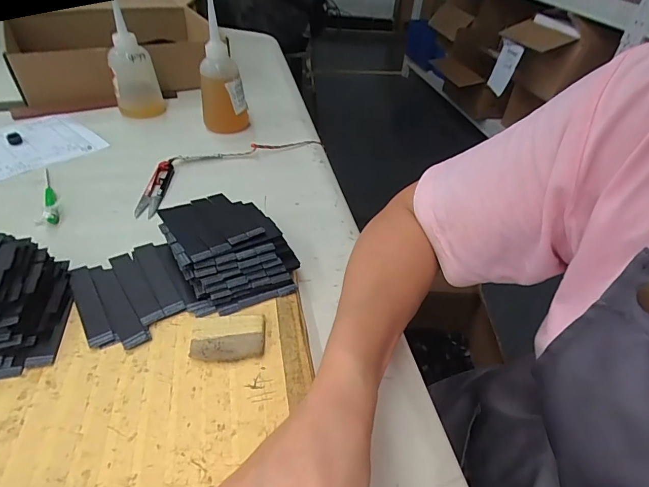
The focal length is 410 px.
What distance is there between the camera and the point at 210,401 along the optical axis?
285 mm

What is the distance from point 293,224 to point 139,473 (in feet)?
0.868

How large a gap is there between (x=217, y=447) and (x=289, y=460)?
0.319 ft

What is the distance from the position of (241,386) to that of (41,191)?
1.203ft

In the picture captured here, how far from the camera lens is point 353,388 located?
8.60 inches

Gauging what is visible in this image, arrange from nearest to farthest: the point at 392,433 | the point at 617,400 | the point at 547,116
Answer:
the point at 617,400
the point at 547,116
the point at 392,433

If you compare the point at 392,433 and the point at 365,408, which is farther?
the point at 392,433

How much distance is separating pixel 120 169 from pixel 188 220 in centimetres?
22.0

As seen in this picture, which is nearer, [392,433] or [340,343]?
[340,343]

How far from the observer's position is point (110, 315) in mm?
337

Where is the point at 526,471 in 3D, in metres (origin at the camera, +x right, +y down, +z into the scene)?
(0.162, 0.183, 0.314)

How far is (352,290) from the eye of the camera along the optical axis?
0.293 metres

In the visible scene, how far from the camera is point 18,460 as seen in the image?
0.843 ft

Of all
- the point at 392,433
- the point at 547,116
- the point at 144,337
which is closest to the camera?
the point at 547,116

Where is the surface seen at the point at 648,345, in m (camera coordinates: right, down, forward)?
(0.160, 0.050, 0.188)

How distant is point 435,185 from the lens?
0.338 m

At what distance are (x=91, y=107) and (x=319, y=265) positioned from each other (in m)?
0.509

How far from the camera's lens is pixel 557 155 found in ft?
0.767

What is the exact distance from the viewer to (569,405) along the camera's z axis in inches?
9.08

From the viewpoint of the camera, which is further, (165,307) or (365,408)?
(165,307)

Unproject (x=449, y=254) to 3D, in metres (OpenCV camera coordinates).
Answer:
(0.101, 0.009, 0.320)

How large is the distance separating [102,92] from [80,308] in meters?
0.446

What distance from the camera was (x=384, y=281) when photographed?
30.3 centimetres
